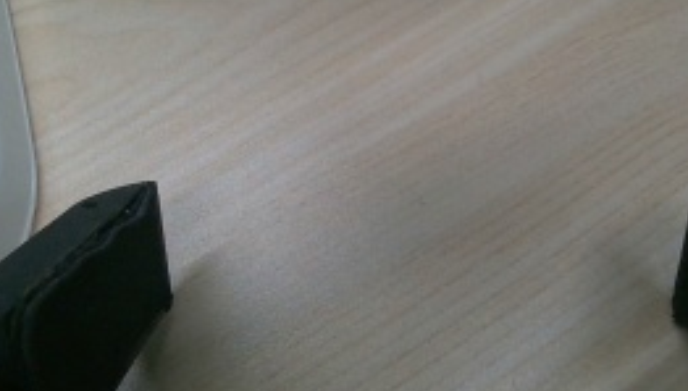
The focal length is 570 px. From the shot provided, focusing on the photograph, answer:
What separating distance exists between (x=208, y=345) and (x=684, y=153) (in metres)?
0.10

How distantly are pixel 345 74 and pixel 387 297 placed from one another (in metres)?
0.05

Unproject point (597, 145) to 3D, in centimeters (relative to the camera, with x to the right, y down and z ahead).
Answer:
(5.2, -1.0, 11.4)

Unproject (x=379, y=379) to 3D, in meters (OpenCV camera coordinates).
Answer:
(0.006, 0.031, 0.098)

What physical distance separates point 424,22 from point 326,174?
0.04 m

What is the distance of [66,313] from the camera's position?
66mm

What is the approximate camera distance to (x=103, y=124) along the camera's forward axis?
123 mm

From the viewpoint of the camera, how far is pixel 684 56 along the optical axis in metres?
0.12

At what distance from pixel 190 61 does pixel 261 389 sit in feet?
0.24

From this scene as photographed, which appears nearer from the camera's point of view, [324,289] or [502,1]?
[324,289]

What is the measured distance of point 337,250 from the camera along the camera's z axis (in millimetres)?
108

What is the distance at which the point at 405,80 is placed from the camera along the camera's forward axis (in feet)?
0.40

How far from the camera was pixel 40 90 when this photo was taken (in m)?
0.13

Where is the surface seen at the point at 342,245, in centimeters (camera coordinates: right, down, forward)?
(0.0, 0.9, 10.9)

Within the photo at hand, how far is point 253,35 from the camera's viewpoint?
13.1cm

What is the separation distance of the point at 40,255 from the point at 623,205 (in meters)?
0.10

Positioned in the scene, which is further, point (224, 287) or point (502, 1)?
point (502, 1)

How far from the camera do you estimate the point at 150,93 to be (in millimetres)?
126

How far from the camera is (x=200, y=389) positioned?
0.326 feet

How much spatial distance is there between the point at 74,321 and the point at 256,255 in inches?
1.73

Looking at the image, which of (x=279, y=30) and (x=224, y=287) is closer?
(x=224, y=287)
